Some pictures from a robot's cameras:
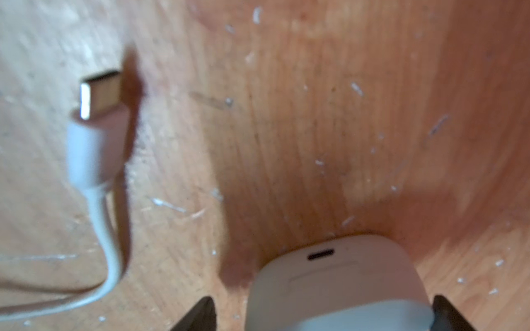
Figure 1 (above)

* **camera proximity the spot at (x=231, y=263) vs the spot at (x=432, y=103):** The spot at (x=432, y=103).
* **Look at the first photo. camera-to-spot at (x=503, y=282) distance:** 5 in.
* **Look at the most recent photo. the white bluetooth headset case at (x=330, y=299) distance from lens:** 3 in.
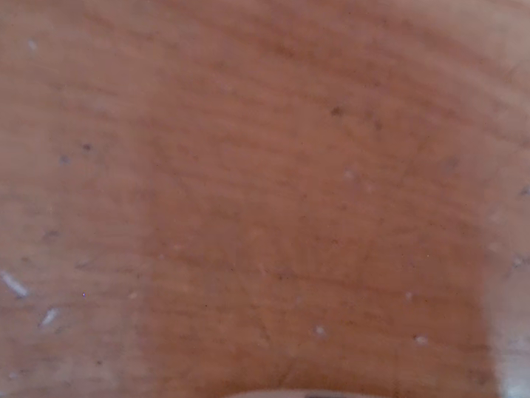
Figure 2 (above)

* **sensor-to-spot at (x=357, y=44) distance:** 3 in.
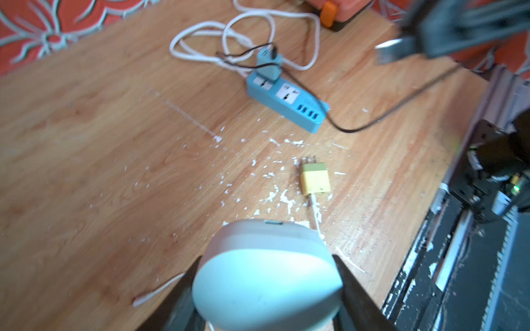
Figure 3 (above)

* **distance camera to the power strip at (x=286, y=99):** 13 in.
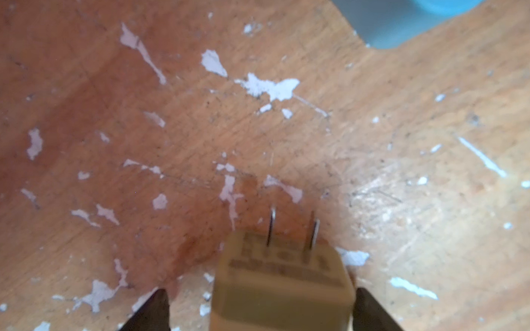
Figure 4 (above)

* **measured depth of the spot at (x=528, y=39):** 3 in.
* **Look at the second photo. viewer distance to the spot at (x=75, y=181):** 3 in.
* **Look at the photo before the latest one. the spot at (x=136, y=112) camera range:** 13 in.
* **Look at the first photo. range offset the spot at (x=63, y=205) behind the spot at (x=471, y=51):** 1 in.
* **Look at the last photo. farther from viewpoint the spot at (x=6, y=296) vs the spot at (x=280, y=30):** The spot at (x=6, y=296).
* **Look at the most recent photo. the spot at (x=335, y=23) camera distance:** 3 in.
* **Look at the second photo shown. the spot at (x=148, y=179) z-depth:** 3 in.
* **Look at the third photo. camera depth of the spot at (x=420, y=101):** 16 in.
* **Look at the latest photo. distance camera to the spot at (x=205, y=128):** 3 in.
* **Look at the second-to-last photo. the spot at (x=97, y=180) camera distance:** 11 in.
